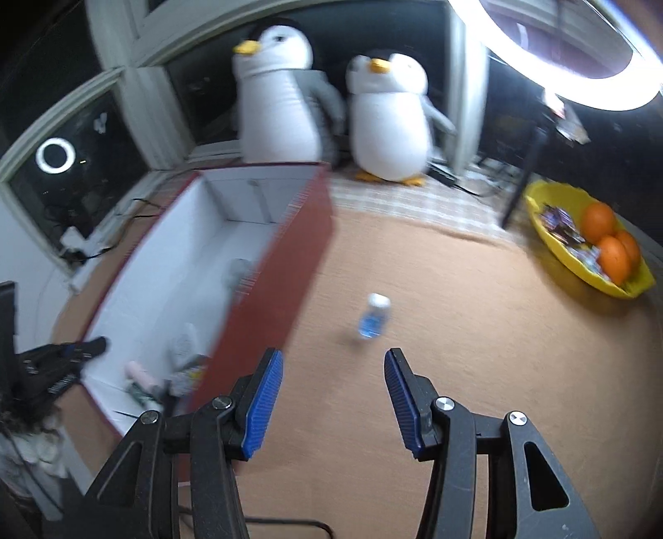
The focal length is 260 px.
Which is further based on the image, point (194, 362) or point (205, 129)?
point (205, 129)

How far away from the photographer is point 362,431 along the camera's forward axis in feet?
0.646

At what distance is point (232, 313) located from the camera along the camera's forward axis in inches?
6.16

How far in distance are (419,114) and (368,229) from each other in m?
0.184

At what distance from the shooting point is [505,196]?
335mm

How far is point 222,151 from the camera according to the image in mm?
532

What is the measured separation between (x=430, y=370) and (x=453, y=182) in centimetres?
29.7

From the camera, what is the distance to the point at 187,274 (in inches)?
12.58

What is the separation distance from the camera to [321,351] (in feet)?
0.797

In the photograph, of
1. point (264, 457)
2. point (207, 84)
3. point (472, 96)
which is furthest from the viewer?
point (207, 84)

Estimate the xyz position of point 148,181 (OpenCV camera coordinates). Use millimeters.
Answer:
(-517, -297, 533)

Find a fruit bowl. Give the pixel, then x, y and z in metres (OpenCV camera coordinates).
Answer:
[538, 224], at (0.260, -0.080, 0.238)

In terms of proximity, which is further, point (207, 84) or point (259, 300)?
point (207, 84)

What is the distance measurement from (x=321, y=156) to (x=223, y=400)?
0.387 meters

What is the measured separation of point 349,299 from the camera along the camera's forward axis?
27.0 cm

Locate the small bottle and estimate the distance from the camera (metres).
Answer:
[374,315], 0.213 metres

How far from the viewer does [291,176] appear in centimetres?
26.8

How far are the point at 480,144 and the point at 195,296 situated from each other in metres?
0.507

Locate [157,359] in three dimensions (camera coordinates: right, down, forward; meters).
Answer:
(-0.217, 0.089, 0.254)
